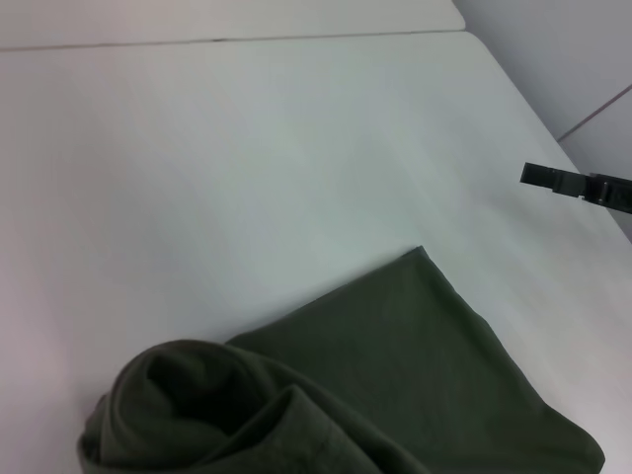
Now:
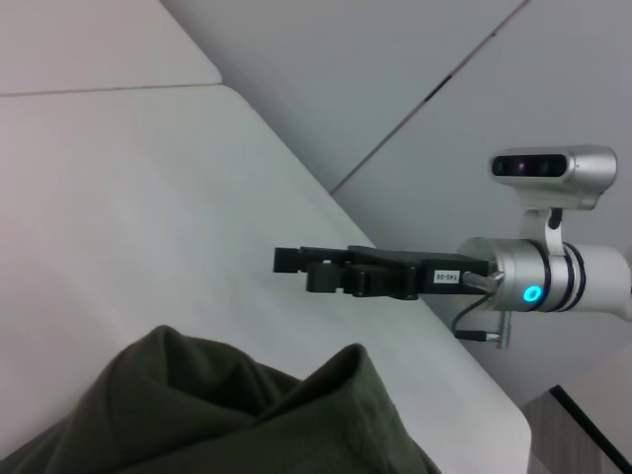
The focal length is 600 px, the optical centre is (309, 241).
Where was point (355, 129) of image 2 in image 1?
[592, 80]
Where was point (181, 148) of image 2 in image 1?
[429, 88]
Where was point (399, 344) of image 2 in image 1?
[609, 288]
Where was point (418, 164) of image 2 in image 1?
out of view
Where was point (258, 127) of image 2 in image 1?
[494, 73]
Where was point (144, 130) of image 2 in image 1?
[401, 71]
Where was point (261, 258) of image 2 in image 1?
[489, 191]
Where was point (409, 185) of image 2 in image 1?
out of view
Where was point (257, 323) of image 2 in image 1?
[483, 244]
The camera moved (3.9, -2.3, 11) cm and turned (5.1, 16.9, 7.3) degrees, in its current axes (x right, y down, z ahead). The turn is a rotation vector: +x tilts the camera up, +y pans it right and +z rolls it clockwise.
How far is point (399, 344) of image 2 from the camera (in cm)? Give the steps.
In image 1: (609, 288)
Lens distortion: small
Without the rotation = (609, 288) rotated by (-5.1, -16.9, -7.3) degrees = (419, 311)
Shift in y = 311 - 344 = -33 px
Pixels from centre = 311 - 241 = 70 px
Depth = (focal length * move down - pixels from centre * move ahead) / shift = (600 * (-2.3) - 70 * 11) / (-33) = (-1380 - 770) / (-33) = -2150 / (-33) = 65.2 cm
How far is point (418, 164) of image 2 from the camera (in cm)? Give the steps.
In image 1: out of view, so can't triangulate
Estimated depth ~ 79.3 cm
